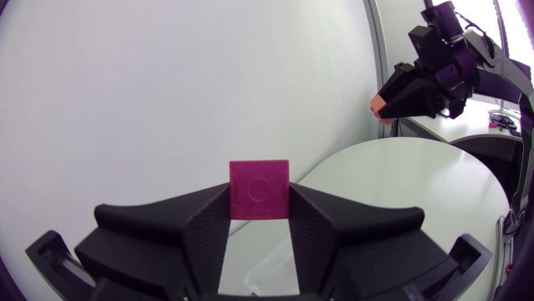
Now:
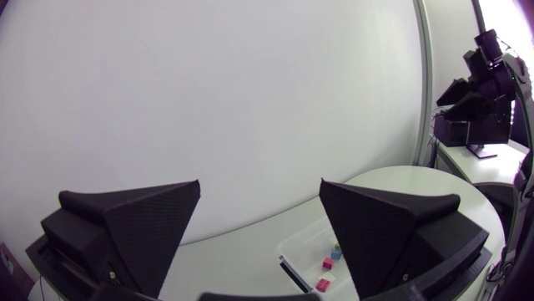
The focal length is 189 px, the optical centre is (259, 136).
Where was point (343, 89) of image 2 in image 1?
[287, 67]
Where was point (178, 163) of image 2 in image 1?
[102, 192]
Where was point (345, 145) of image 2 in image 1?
[300, 130]
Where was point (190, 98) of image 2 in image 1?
[99, 106]
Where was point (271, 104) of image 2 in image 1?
[200, 96]
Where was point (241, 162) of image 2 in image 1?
[177, 176]
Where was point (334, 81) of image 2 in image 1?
[274, 58]
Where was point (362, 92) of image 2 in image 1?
[309, 68]
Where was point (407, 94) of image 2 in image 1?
[358, 66]
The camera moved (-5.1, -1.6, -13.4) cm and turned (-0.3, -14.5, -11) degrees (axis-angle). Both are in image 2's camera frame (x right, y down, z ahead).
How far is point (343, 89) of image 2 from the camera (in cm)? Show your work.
In image 1: (287, 67)
Lens distortion: too large to triangulate
Depth by eye ≈ 73.2 cm
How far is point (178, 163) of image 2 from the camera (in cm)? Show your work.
In image 1: (102, 192)
Lens distortion: too large to triangulate
Depth by eye ≈ 54.7 cm
